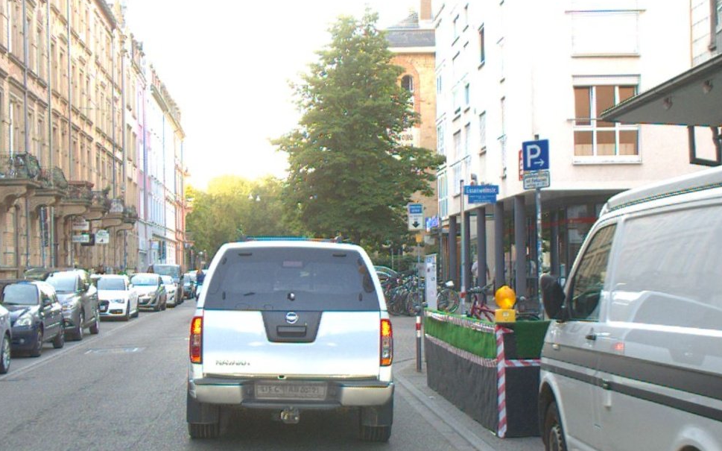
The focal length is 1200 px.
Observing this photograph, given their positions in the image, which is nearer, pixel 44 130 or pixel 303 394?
pixel 303 394

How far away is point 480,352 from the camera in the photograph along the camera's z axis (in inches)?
497

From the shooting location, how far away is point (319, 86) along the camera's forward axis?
54010 mm

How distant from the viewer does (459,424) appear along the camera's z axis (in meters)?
12.2

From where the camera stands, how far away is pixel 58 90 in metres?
53.1

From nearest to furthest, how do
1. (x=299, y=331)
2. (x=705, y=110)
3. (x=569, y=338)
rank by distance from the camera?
(x=569, y=338) → (x=299, y=331) → (x=705, y=110)

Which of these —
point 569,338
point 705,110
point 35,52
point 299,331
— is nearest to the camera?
point 569,338

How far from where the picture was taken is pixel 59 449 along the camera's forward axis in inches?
405

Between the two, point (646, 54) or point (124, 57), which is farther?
point (124, 57)

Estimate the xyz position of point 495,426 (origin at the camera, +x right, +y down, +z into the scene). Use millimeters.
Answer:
(1335, 1898, 11990)

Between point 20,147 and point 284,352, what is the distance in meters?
36.9

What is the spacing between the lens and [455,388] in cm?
1446

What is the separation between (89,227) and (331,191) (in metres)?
11.4

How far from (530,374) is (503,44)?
1049 inches

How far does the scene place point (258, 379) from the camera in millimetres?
9855

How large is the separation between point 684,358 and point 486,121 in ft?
111

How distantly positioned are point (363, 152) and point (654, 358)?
4671cm

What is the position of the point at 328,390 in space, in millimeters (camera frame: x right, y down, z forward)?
(-271, 1295, 9865)

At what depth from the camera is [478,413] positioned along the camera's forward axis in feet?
41.9

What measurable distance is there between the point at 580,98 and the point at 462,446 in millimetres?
28835

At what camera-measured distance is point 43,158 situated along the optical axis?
4936 cm

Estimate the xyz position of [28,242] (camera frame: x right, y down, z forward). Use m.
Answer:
(-12.61, 0.60, 45.04)

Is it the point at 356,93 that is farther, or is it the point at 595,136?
the point at 356,93
